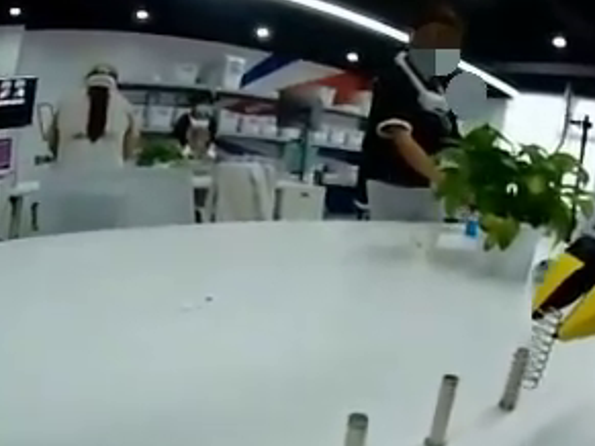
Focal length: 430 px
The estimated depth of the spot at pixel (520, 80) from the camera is 481 cm.
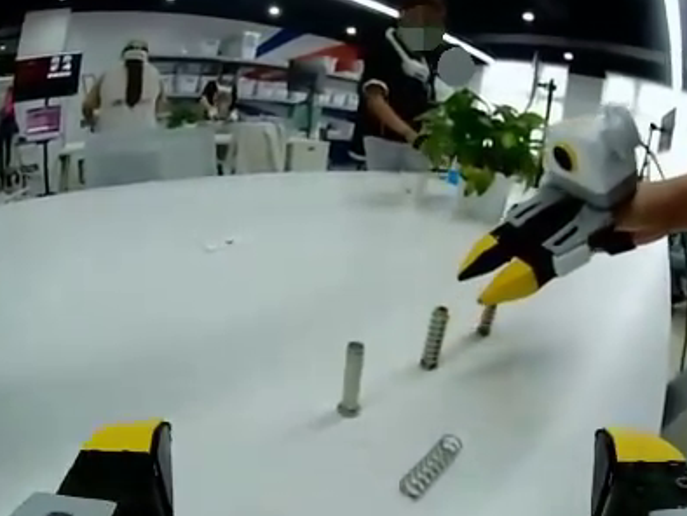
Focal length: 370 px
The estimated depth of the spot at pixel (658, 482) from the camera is 5 cm.
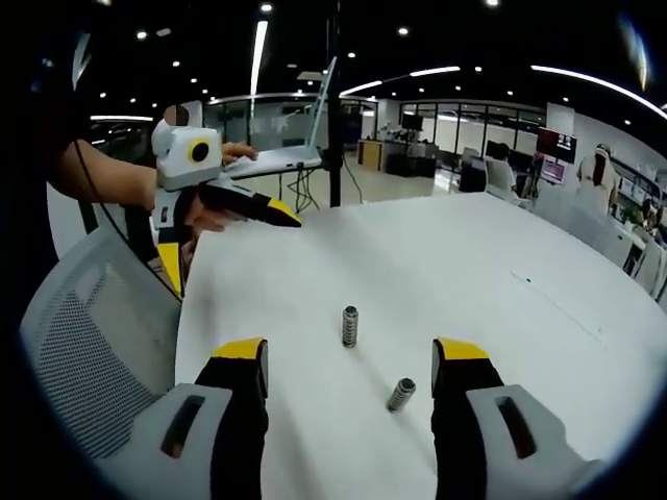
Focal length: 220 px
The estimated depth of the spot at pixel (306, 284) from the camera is 33 cm.
